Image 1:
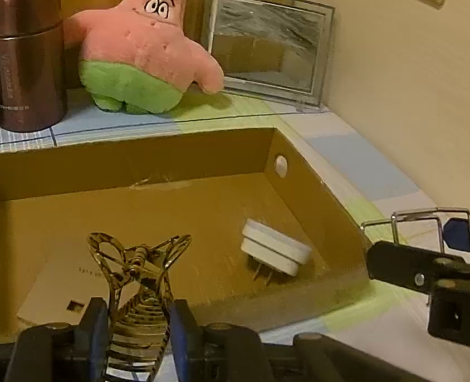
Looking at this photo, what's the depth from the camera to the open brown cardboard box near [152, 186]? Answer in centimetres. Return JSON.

{"value_cm": 45.1}

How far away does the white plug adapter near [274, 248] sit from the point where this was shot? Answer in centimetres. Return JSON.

{"value_cm": 34.6}

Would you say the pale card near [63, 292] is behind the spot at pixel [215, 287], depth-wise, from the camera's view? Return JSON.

{"value": false}

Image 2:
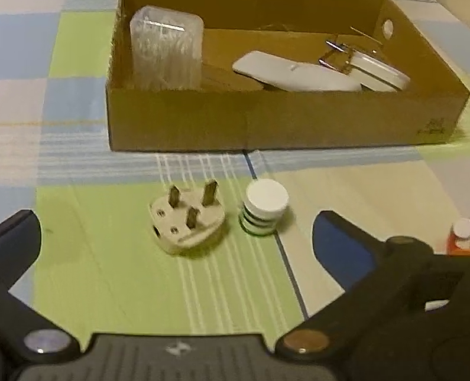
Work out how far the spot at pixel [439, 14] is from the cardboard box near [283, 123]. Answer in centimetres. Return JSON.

{"value_cm": 47.2}

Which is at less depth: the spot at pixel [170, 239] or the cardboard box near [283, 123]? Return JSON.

{"value": "spot at pixel [170, 239]"}

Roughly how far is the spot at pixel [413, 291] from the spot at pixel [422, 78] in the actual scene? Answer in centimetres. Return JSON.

{"value_cm": 41.9}

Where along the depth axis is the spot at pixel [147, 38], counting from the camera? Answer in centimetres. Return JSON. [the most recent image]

{"value_cm": 33.4}

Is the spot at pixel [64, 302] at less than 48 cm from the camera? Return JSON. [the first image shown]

{"value": true}

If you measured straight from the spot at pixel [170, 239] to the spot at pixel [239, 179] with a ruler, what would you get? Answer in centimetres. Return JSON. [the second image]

{"value_cm": 9.3}

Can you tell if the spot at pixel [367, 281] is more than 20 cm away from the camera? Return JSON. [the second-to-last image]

{"value": true}

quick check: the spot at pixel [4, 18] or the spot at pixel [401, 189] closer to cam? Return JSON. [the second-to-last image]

{"value": "spot at pixel [4, 18]"}

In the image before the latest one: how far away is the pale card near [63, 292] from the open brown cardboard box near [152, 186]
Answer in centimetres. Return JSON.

{"value_cm": 17.3}

